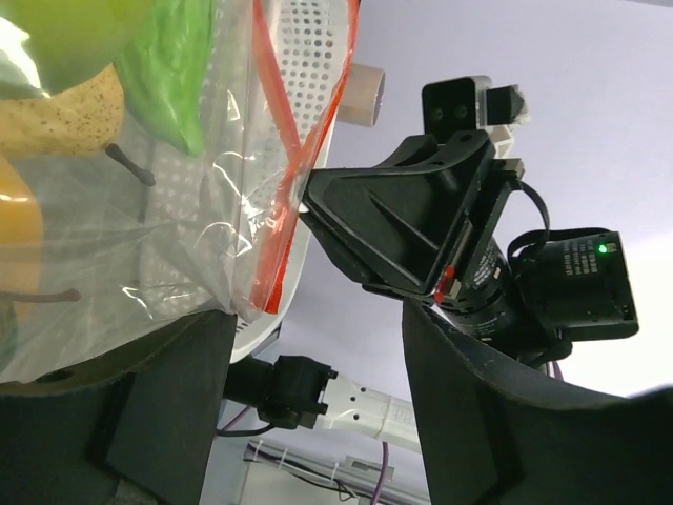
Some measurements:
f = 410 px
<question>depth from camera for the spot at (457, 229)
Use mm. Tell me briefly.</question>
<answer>From the viewpoint of this photo, the spot at (457, 229) is 211 millimetres away.</answer>
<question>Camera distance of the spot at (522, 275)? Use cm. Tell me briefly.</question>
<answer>The range from the camera to the spot at (522, 275) is 26.3 centimetres.</answer>
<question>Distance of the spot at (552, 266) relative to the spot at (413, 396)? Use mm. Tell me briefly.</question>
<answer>Between the spot at (413, 396) and the spot at (552, 266), the distance is 167 millimetres.</answer>
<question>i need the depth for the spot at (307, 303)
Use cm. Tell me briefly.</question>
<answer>Looking through the camera, the spot at (307, 303) is about 84.8 centimetres away.</answer>
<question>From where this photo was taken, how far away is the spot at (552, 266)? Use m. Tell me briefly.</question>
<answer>Along the camera's viewing axis, the spot at (552, 266) is 0.251 metres out.</answer>
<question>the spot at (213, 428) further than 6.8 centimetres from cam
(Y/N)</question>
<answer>Y</answer>
